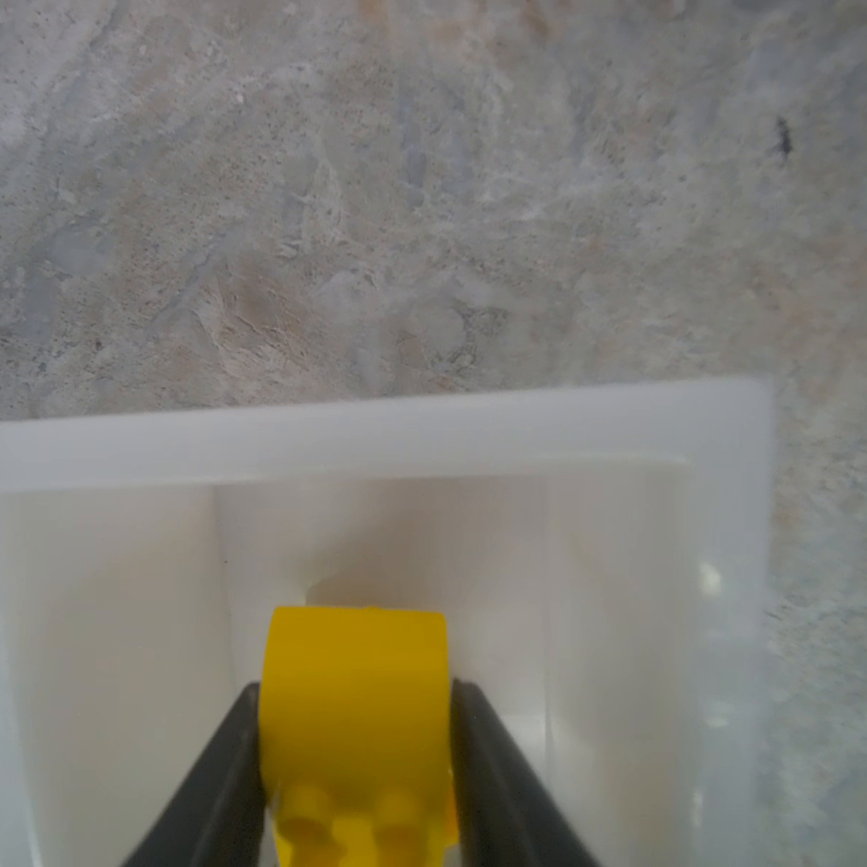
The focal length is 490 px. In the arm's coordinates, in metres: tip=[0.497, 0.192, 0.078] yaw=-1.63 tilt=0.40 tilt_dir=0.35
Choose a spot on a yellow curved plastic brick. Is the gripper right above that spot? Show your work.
Yellow curved plastic brick: at (355, 670)
Going straight down, the gripper lands at: (358, 710)
Offset right in the picture ≈ 0.001 m
Offset up in the picture ≈ 0.014 m
Picture right, in the arm's axes = (cos(yaw), sin(yaw)) = (cos(-1.63), sin(-1.63)) = (-0.059, -0.998)
Picture up, in the arm's axes = (-sin(yaw), cos(yaw)) = (0.998, -0.059)
Move = offset right · picture right + offset up · picture up = 0.001 · (-0.059, -0.998) + 0.014 · (0.998, -0.059) = (0.014, -0.002) m
Target = tip + move = (0.497, 0.192) + (0.014, -0.002) = (0.511, 0.190) m
Length of the move = √(0.014² + (-0.002)²) = 0.014 m
Lined up (within 0.02 m)? 0.014 < 0.02, so yes
